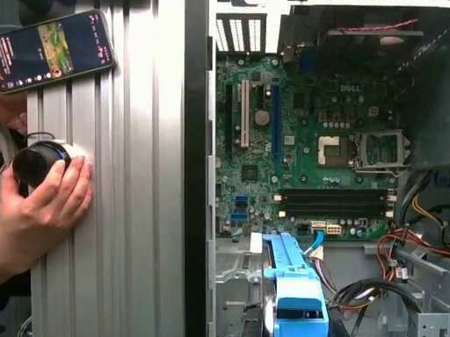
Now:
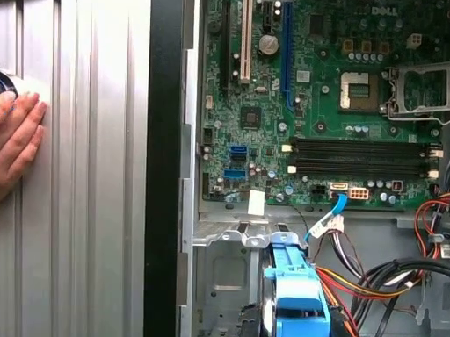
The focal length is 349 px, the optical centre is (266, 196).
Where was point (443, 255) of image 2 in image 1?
[397, 275]
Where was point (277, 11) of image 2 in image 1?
[268, 92]
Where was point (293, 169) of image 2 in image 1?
[283, 213]
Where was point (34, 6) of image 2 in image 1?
[80, 89]
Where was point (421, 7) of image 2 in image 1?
[378, 85]
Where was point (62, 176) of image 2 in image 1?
[105, 220]
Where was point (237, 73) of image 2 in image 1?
[239, 141]
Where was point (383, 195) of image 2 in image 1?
[352, 230]
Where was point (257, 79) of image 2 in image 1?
[253, 143]
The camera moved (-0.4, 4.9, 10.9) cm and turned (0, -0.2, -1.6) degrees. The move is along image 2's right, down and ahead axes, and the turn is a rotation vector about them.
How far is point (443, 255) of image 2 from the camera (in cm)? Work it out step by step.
Match in image 1: (397, 275)
Lens distortion: small
Without the rotation = (397, 275) rotated by (0, 0.2, 1.6) degrees = (396, 279)
Shift in x = 396 - 443 = -47 px
Pixels from centre = 396 - 266 = 130 px
Depth = (focal length * move right - pixels from centre * move ahead) / shift = (349 * (-0.4) - 130 * 10.9) / (-47) = (-139.6 - 1417) / (-47) = -1556.6 / (-47) = 33.1 cm
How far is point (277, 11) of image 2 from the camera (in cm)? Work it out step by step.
Match in image 1: (268, 92)
Lens distortion: small
Without the rotation = (268, 92) rotated by (0, 0.2, 1.6) degrees = (272, 92)
Shift in y = 92 - 11 = 81 px
Pixels from centre = 92 - 196 = -104 px
Depth = (focal length * move down - pixels from centre * move ahead) / shift = (349 * 4.9 - (-104) * 10.9) / 81 = (1710.1 - (-1133.6)) / 81 = 2843.7 / 81 = 35.1 cm
